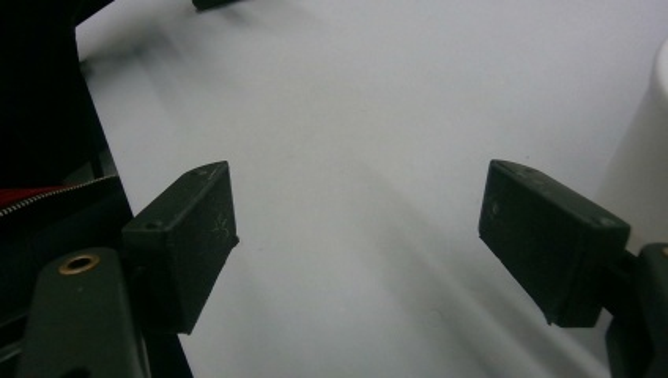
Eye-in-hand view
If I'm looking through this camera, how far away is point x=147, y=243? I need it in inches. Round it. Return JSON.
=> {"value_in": 3}
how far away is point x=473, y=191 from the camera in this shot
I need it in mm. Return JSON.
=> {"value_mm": 163}
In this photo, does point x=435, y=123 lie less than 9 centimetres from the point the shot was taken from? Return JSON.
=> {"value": false}
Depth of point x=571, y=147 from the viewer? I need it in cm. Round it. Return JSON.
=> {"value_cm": 16}
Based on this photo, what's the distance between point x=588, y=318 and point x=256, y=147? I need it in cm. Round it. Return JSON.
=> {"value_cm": 19}
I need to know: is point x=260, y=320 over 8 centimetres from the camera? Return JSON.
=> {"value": true}
